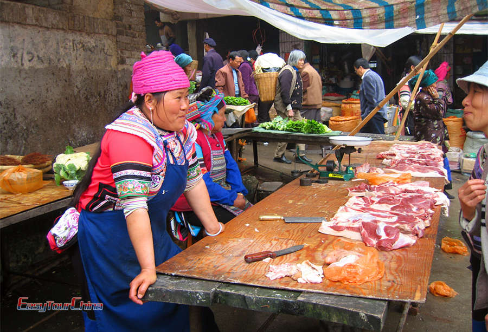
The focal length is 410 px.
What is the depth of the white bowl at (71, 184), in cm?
368.8
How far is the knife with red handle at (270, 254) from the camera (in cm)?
221.7
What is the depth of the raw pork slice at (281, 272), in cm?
203.5
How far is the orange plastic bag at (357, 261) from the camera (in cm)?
199.2
